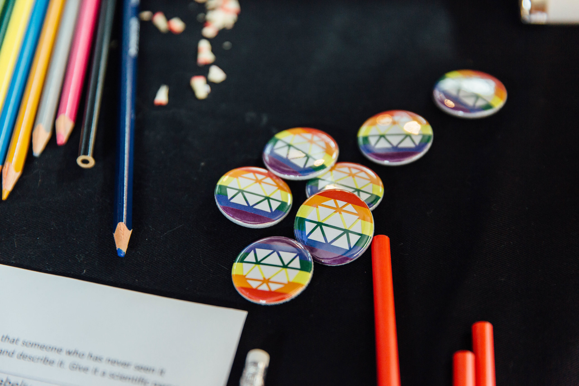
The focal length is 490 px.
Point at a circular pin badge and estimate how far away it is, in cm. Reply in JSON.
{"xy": [272, 270], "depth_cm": 21.2}
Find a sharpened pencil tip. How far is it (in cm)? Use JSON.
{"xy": [121, 238], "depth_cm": 22.2}
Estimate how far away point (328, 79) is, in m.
0.287
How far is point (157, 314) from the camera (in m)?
0.209
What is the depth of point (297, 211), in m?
0.234
